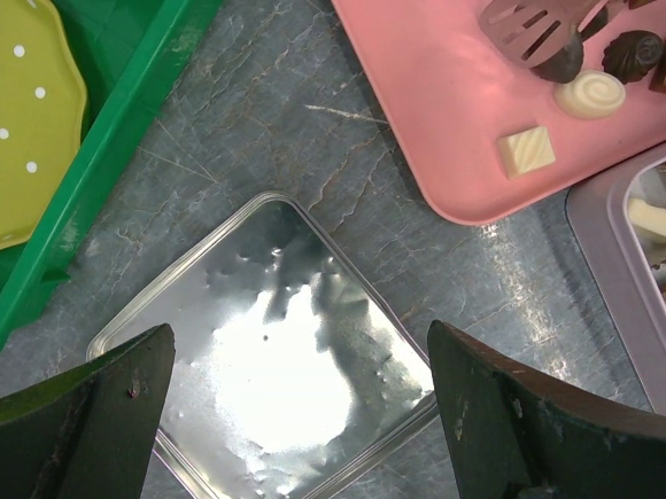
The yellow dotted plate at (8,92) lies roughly 273 mm from the fingertips.
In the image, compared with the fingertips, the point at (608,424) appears lower.
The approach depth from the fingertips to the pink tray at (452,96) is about 181 mm.
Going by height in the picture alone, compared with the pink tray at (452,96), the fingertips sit lower.
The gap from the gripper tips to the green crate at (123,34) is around 251 mm.
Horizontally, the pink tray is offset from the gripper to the right.
